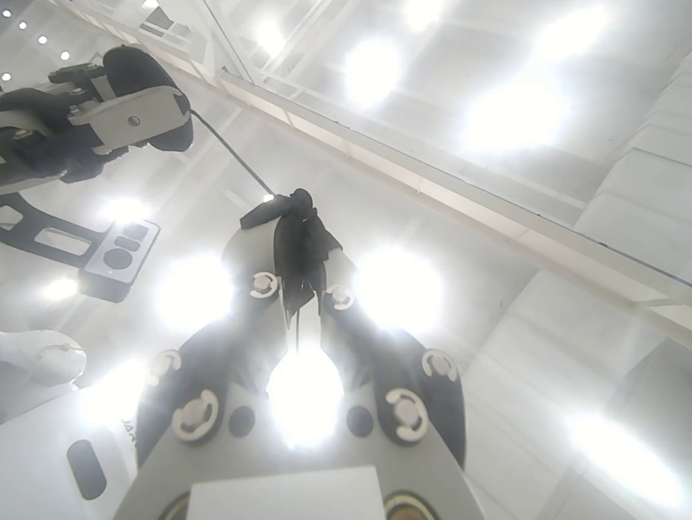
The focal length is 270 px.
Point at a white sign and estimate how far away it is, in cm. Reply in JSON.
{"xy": [335, 510], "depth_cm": 4.9}
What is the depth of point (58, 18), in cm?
575.1
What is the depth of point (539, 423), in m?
3.179
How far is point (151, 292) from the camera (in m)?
4.359
